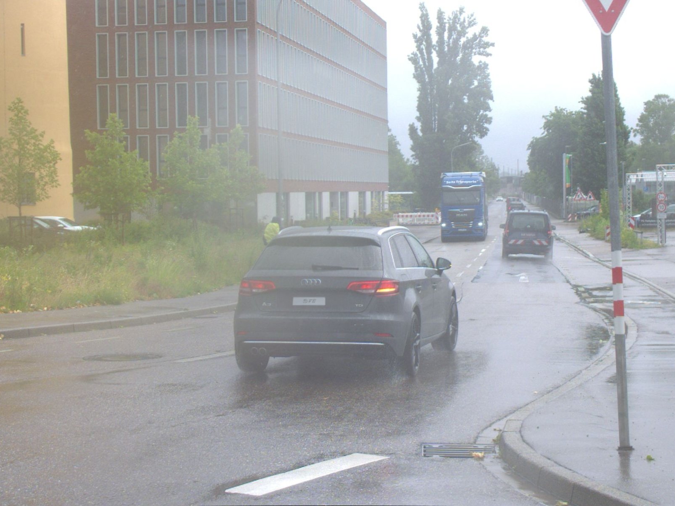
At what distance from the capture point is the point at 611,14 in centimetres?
862

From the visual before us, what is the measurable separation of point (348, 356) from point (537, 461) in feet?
15.3

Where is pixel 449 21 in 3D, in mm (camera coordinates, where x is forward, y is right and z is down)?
(8813, 680, -1403)

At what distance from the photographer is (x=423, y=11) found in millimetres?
8708

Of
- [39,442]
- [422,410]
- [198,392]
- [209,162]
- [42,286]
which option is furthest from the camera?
[209,162]

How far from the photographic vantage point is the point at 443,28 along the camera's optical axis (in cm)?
878

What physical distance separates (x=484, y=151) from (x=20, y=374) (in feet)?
20.9

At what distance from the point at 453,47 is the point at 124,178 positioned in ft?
159

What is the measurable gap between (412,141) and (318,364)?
448cm

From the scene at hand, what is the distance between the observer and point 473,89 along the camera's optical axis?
879 cm

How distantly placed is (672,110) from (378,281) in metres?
32.8

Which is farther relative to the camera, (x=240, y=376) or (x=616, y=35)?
(x=240, y=376)

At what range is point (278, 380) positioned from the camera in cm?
1313

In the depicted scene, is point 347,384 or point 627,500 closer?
point 627,500

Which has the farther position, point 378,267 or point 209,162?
point 209,162

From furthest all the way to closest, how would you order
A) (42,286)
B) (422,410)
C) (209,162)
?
(209,162)
(42,286)
(422,410)

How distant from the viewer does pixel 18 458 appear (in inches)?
347

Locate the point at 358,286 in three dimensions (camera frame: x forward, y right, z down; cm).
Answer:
(1297, 19, 30)

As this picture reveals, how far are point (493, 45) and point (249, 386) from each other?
495 centimetres

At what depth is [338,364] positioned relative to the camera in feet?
42.9

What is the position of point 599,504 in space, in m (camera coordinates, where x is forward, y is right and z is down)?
(7.95, 1.44, 1.37)

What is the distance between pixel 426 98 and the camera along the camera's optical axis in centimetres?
878

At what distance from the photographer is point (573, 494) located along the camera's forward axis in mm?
8096
